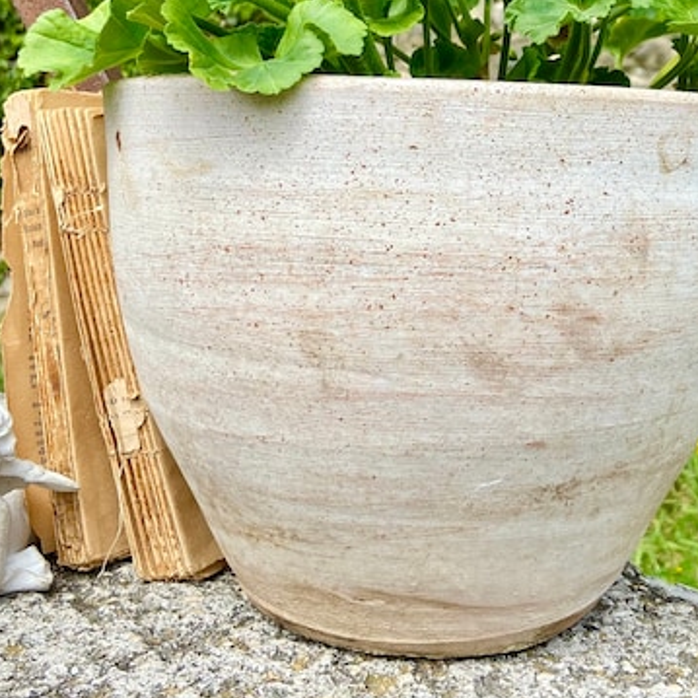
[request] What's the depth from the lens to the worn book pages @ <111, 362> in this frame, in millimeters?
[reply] Estimated at 766 millimeters.
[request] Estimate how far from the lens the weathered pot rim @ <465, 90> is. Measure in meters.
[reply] Its depth is about 0.62 meters.
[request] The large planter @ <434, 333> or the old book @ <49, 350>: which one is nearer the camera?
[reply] The large planter.
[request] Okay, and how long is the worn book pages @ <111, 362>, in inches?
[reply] Around 8 inches long.
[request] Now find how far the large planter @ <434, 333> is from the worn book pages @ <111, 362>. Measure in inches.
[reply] Roughly 8 inches in a straight line.
